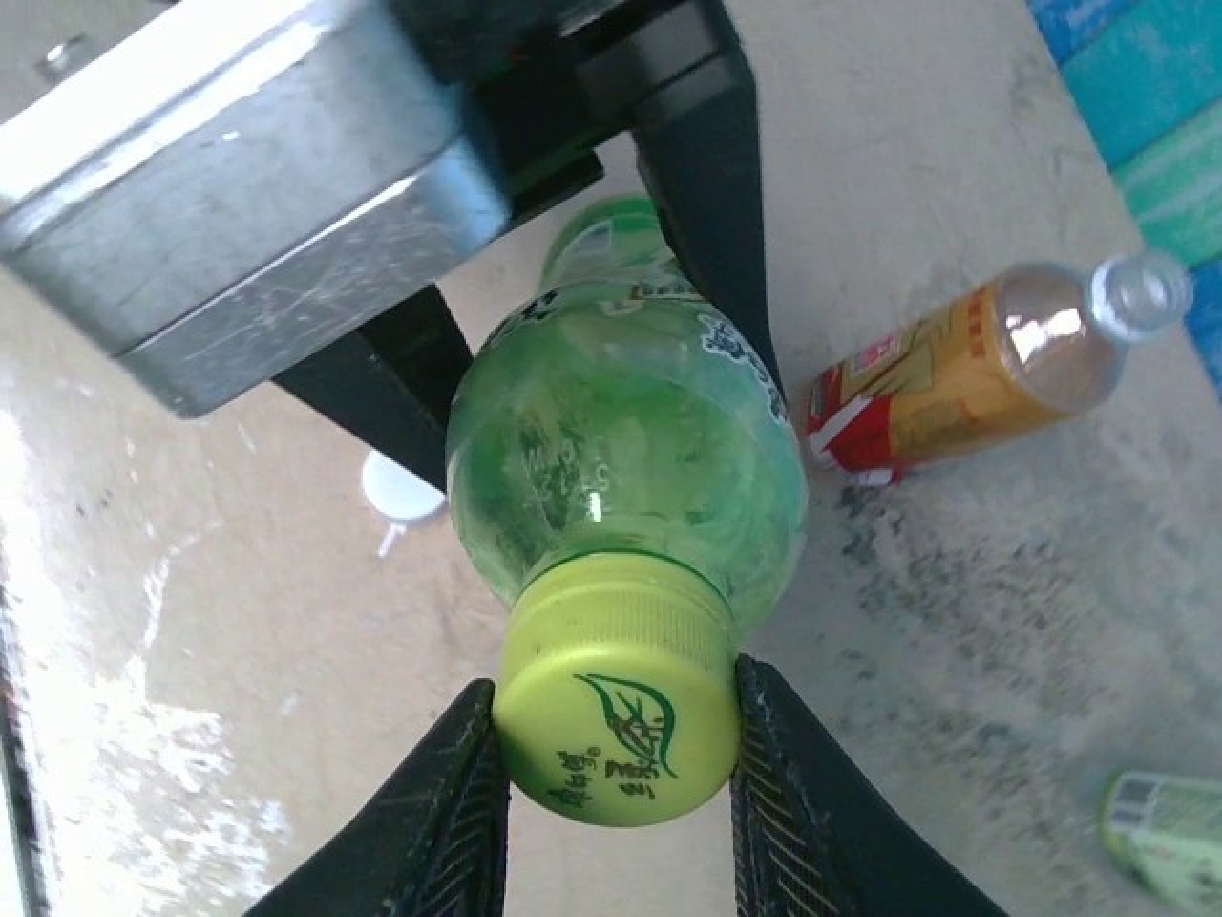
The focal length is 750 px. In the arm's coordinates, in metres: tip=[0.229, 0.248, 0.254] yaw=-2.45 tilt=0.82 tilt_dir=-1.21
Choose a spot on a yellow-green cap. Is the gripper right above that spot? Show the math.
Yellow-green cap: at (613, 721)
Spot straight below the gripper: (436, 684)
Error right in the image ~ -0.005 m (measured parallel to the ground, though from here the point appears right of the landing spot)
Error up in the image ~ -0.001 m
Image right, in the arm's axes = (cos(yaw), sin(yaw)) = (cos(-2.45), sin(-2.45)) = (-0.770, -0.638)
Image up, in the arm's axes = (-sin(yaw), cos(yaw)) = (0.638, -0.770)
Move = error right * image right + error up * image up = -0.005 * (-0.770, -0.638) + (-0.001) * (0.638, -0.770) = (0.003, 0.004) m
Target = tip + move = (0.229, 0.248) + (0.003, 0.004) = (0.232, 0.252) m
Length of the move = sqrt(0.003**2 + 0.004**2) = 0.005 m
Lined up (within 0.02 m)? 0.005 < 0.02, so yes
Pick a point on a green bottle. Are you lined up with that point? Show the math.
Green bottle: at (621, 459)
Spot straight below the gripper: (436, 684)
Error right in the image ~ 0.000 m
Error up in the image ~ 0.033 m
Image right, in the arm's axes = (cos(yaw), sin(yaw)) = (cos(-2.45), sin(-2.45)) = (-0.770, -0.638)
Image up, in the arm's axes = (-sin(yaw), cos(yaw)) = (0.638, -0.770)
Move = error right * image right + error up * image up = 0.000 * (-0.770, -0.638) + 0.033 * (0.638, -0.770) = (0.021, -0.025) m
Target = tip + move = (0.229, 0.248) + (0.021, -0.025) = (0.250, 0.223) m
Length of the move = sqrt(0.021**2 + (-0.025)**2) = 0.033 m
Lined up (within 0.02 m)? 0.033 >= 0.02, so no
